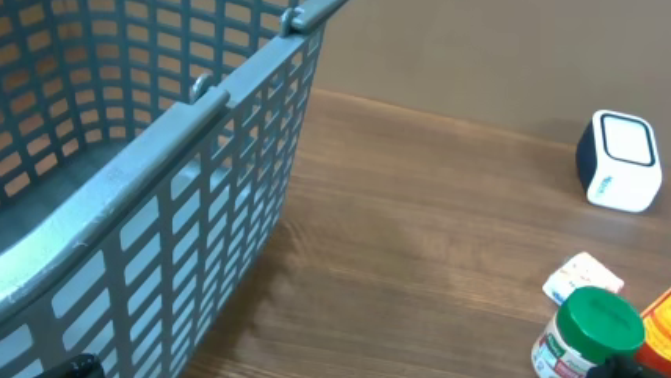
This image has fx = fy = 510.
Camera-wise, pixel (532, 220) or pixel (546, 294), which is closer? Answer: Pixel (546, 294), I think.
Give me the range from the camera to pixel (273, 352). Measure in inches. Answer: Maybe 17.3 inches.
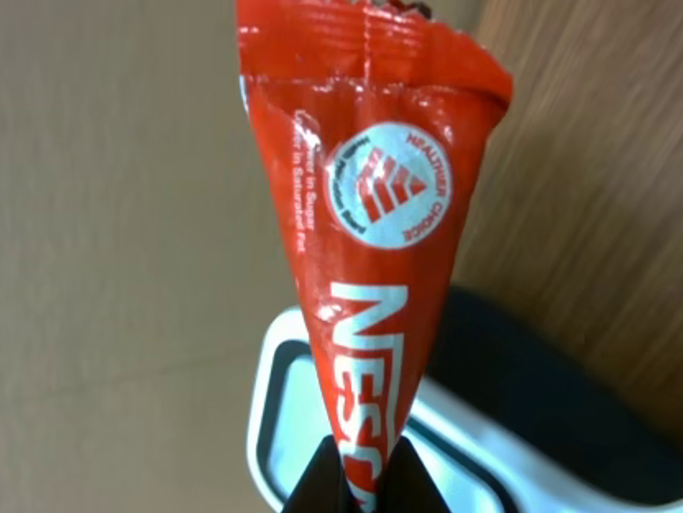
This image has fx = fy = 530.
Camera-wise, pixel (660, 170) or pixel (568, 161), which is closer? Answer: Pixel (660, 170), I think.
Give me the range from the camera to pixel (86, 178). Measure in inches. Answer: Maybe 6.5 inches.
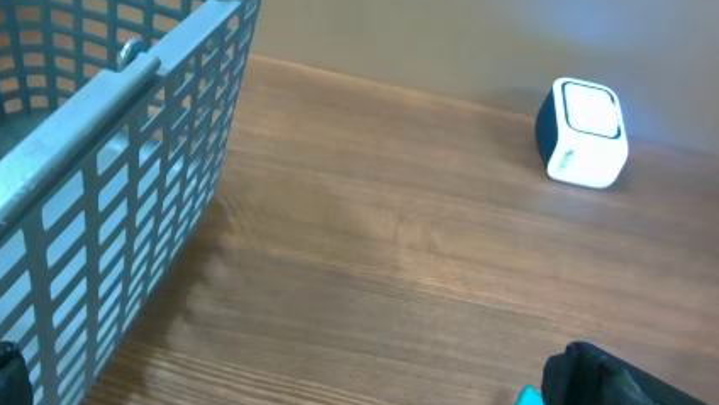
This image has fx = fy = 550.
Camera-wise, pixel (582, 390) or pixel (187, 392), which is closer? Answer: Pixel (582, 390), I think.
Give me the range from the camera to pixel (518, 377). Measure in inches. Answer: Maybe 19.3 inches.
